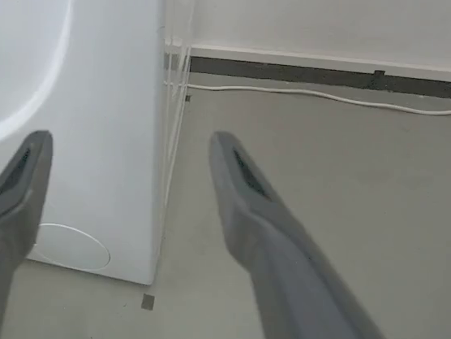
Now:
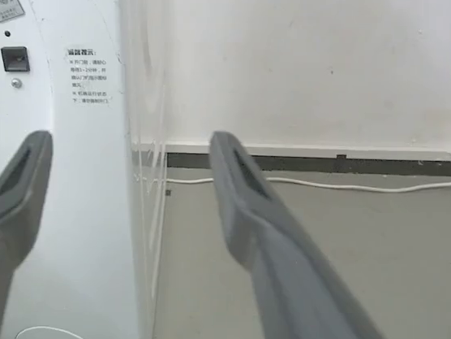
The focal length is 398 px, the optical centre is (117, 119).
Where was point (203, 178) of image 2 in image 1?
[224, 85]
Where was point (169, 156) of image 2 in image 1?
[193, 60]
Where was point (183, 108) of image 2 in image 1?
[213, 8]
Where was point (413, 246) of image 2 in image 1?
[440, 172]
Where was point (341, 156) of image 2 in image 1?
[379, 72]
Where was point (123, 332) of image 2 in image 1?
[136, 236]
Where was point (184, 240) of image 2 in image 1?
[201, 148]
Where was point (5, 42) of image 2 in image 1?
out of view
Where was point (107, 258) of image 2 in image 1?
[125, 165]
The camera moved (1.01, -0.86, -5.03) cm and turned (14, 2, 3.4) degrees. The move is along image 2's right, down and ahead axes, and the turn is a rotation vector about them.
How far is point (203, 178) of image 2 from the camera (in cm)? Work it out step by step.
In image 1: (224, 85)
Lens distortion: small
With the camera's turn undone = (224, 85) rotated by (-14, -2, -3.4) degrees = (211, 177)
Shift in x = 211 - 203 = 8 px, too small to triangulate
Estimated depth: about 93.1 cm
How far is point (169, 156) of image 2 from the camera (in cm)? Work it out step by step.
In image 1: (193, 60)
Lens distortion: small
With the camera's turn undone = (193, 60) rotated by (-14, -2, -3.4) degrees = (177, 154)
Shift in x = 177 - 169 = 8 px, too small to triangulate
Estimated depth: about 96.0 cm
